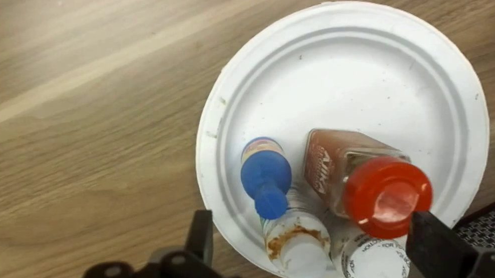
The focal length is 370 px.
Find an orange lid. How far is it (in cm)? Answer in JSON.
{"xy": [388, 187], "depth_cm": 18.3}
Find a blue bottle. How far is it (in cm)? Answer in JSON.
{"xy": [266, 171], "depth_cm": 21.9}
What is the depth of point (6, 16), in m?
0.262
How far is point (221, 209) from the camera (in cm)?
28.6
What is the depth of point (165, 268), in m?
0.110
